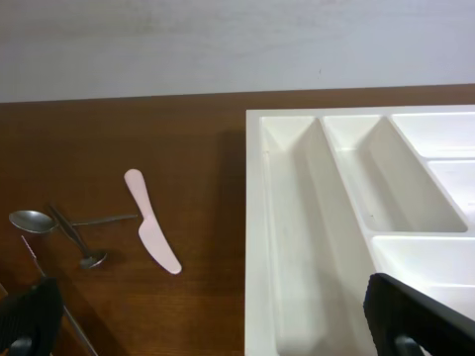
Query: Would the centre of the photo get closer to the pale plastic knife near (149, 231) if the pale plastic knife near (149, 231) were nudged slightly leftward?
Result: No.
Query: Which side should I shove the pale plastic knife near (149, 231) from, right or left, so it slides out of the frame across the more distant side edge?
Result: Left.
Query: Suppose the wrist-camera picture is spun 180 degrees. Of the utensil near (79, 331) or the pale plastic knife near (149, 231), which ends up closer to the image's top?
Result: The utensil.
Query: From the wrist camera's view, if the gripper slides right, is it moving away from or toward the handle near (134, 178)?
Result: Away from.
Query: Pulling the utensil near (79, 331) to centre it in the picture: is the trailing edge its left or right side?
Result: Left.
